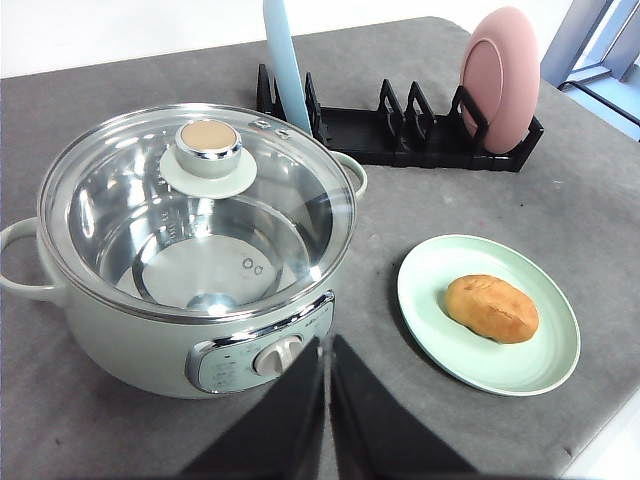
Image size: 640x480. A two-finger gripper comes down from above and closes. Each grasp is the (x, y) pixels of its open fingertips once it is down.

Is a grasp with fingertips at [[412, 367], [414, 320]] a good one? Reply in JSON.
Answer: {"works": false, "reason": "slips"}

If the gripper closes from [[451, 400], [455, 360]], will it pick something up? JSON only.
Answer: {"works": true}

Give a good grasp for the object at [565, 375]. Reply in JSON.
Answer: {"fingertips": [[398, 360], [427, 327]]}

